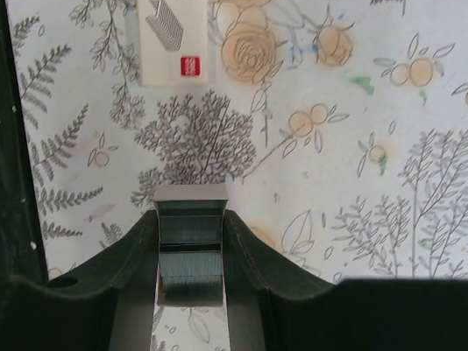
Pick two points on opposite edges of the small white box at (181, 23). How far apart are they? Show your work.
Real span ≈ 2.9 cm
Edges: (139, 23), (206, 23)
Span in pixels = 206 - 139 = 67 px
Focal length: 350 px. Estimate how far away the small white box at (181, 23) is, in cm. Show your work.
Depth = focal length × real span / span in pixels = 350 × 2.9 / 67 = 15.1 cm
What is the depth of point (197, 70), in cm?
15.0
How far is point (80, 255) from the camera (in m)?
0.190
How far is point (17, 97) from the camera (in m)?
0.175
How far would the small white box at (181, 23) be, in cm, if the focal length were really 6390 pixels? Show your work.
Depth = focal length × real span / span in pixels = 6390 × 2.9 / 67 = 276.6 cm
